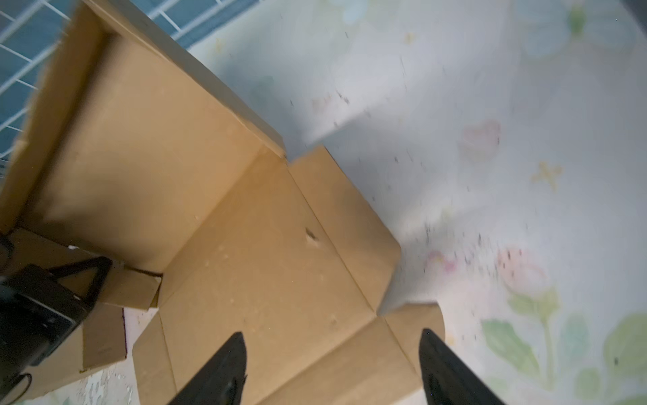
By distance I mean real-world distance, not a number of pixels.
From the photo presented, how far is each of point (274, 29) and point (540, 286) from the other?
1.506 feet

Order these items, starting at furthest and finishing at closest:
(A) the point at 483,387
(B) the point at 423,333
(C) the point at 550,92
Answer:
(C) the point at 550,92, (B) the point at 423,333, (A) the point at 483,387

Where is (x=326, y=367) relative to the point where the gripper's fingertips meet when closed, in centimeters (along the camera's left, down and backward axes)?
(0.1, 6.3, -8.4)

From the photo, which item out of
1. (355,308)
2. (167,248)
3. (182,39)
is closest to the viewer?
(355,308)

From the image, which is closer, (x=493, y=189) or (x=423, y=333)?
(x=423, y=333)

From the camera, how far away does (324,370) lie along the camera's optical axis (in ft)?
0.586

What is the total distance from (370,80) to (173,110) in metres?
0.226

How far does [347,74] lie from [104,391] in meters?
0.580

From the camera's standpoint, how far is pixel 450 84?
10.25 inches

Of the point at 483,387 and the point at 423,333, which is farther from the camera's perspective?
the point at 423,333

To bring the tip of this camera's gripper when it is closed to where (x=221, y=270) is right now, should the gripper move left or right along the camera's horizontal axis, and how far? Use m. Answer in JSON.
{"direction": "left", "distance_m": 0.122}

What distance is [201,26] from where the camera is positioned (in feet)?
1.388

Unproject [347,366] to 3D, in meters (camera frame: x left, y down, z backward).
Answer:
(-0.014, 0.109, -0.172)

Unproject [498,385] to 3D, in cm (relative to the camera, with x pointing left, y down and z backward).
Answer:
(-15.2, 14.5, -20.4)

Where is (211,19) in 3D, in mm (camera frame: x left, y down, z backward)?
(214, -329, -417)

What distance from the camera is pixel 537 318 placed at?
20.3 cm

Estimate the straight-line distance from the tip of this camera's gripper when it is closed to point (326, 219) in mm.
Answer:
115

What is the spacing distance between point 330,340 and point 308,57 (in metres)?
0.341

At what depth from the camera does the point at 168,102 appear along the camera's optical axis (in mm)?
214

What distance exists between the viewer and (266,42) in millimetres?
361

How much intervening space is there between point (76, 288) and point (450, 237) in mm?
424

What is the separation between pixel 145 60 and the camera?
0.628 ft

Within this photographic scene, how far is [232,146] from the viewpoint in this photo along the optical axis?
258mm

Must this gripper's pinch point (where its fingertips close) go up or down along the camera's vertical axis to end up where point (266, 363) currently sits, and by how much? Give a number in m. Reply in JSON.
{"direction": "down", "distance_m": 0.076}

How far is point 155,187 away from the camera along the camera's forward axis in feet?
0.855

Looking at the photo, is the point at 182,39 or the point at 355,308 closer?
the point at 355,308

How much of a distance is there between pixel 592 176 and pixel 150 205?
1.506 feet
